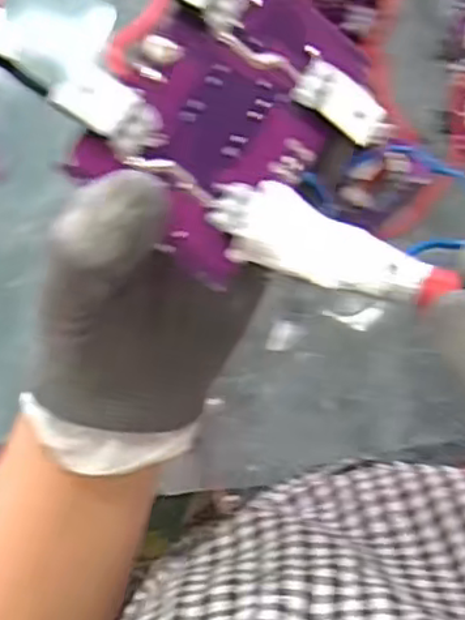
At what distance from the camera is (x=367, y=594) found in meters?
0.26

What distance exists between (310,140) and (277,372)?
29.3cm

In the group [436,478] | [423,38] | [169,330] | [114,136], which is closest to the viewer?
[114,136]

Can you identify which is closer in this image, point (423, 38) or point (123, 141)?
point (123, 141)

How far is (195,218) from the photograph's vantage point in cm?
25.8

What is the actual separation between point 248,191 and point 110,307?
0.06 meters

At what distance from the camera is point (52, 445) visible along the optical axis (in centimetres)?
30.1

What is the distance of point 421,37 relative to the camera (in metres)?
0.55

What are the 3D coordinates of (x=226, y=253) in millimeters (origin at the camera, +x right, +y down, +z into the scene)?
(-2, -18, 260)

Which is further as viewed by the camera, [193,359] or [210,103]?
[193,359]

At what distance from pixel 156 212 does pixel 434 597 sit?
0.16m

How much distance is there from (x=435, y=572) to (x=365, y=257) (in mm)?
124

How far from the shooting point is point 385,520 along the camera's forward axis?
32.5cm

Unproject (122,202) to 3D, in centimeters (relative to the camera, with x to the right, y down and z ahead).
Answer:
(-3.2, -3.1, 23.9)

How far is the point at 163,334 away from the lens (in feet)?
0.96

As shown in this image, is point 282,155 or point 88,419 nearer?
point 282,155

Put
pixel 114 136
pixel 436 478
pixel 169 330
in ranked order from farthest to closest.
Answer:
pixel 436 478 > pixel 169 330 > pixel 114 136

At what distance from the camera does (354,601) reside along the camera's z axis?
257mm

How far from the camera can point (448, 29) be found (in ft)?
1.78

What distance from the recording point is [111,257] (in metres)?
0.24

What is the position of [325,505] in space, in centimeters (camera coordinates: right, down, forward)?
(4.1, 8.6, 34.9)

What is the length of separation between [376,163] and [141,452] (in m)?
0.28

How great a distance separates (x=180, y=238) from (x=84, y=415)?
83 millimetres
